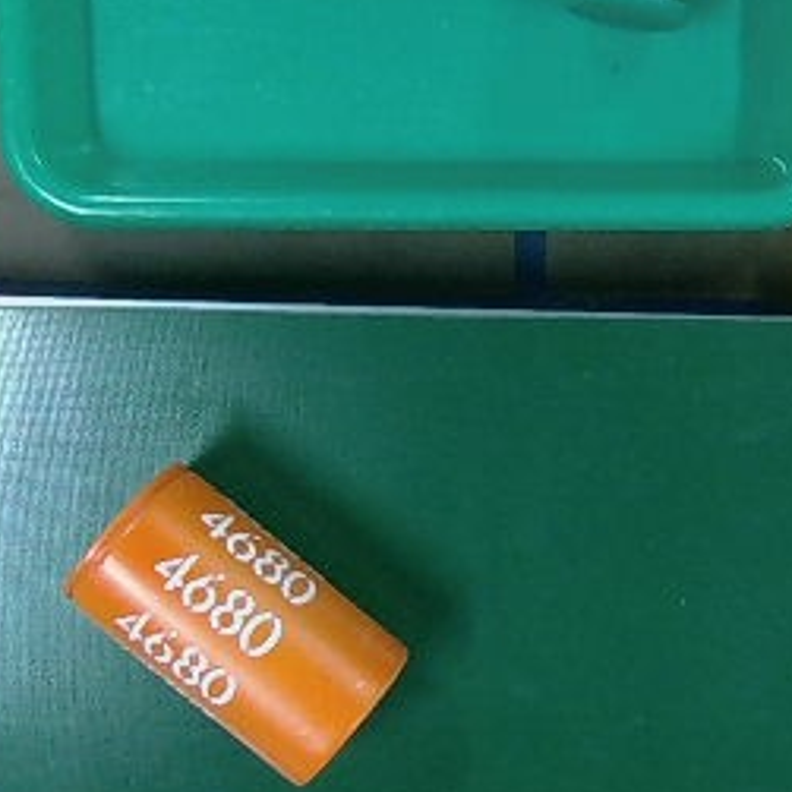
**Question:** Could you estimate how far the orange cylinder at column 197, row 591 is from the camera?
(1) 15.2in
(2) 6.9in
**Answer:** (1) 15.2in

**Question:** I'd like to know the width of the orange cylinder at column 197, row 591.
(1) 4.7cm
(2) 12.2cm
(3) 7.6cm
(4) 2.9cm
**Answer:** (1) 4.7cm

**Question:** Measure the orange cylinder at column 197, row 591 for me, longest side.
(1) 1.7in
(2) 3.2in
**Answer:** (2) 3.2in

